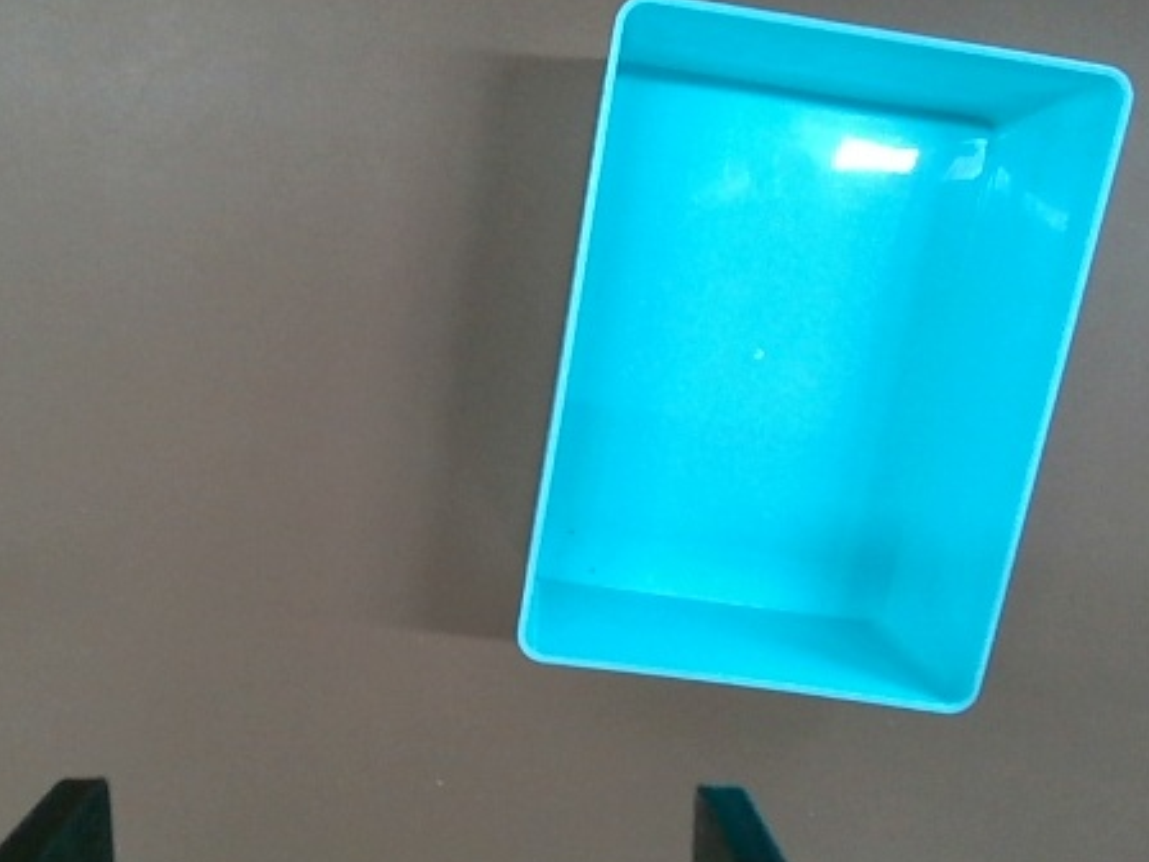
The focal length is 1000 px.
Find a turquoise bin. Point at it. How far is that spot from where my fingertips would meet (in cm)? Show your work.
Where the fingertips would meet: pixel (412, 809), depth ≈ 16.4 cm
Turquoise bin: pixel (839, 232), depth ≈ 56.1 cm
Ahead = object depth - fingertip depth = 56.1 - 16.4 = 39.7 cm
Right of the fingertips ≈ 21.6 cm
Down from the fingertips ≈ -18.2 cm
Straight-line distance = sqrt(ahead^2 + right^2 + down^2) = sqrt(39.7^2 + 21.6^2 + (-18.2)^2) = 48.7 cm
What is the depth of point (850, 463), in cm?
58.7
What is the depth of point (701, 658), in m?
0.520
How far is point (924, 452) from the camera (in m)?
0.572
